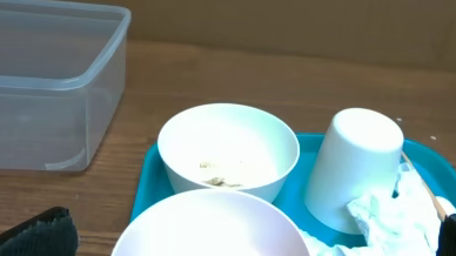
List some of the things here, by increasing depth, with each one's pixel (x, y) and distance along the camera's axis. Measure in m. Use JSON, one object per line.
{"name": "white cup", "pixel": [360, 152], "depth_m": 0.282}
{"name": "white bowl", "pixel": [260, 142], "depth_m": 0.361}

